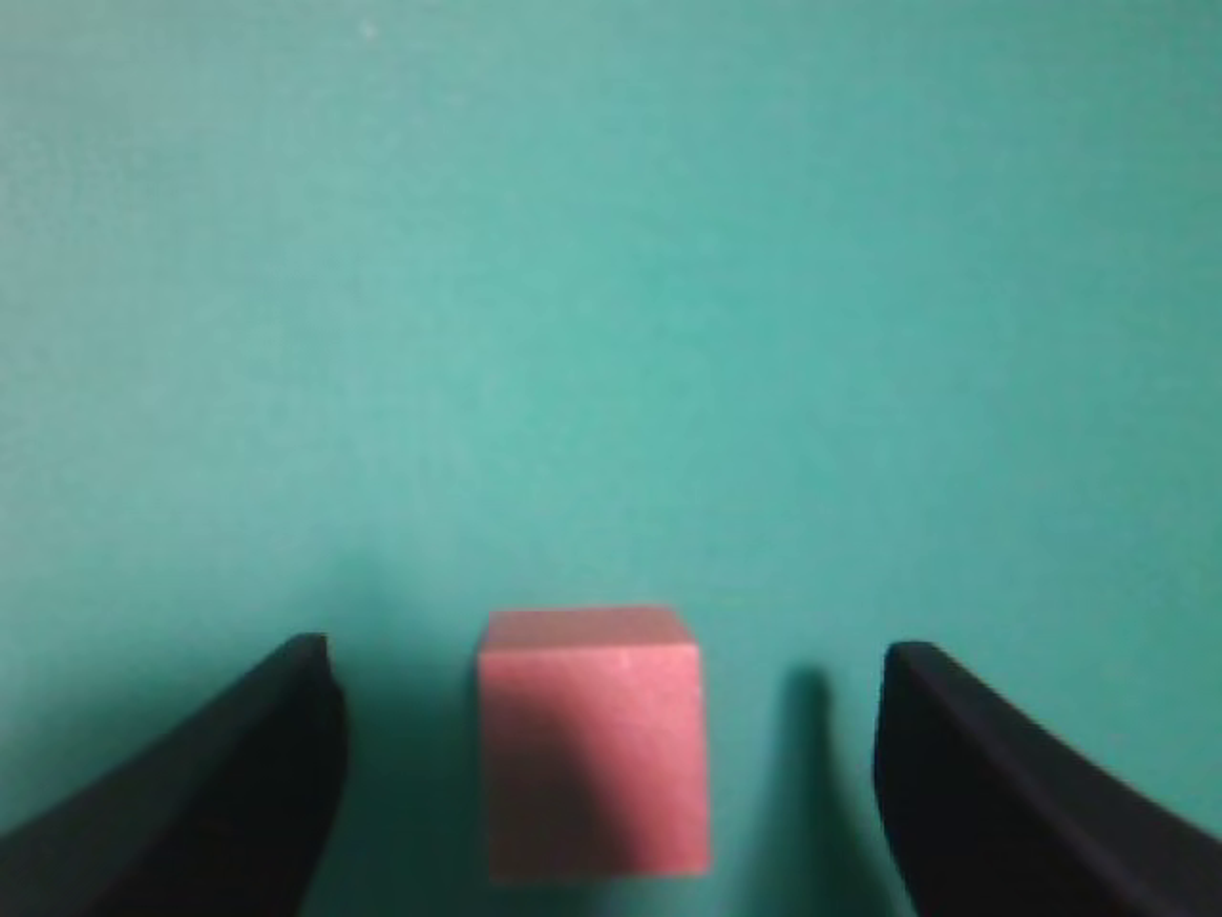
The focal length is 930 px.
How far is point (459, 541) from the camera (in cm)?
15.0
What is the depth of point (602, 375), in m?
0.15
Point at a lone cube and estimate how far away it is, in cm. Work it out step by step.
Position in the image: (590, 765)
Edge pixels: (482, 750), (705, 737)
Size in the image = √((705 − 482)² + (750 − 737)²) = 223 px
True size ≈ 3.0 cm
Distance from the camera = focal length × true size ÷ size in the image = 930 × 3.0 ÷ 223 = 12.5 cm
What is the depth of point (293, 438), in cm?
14.9
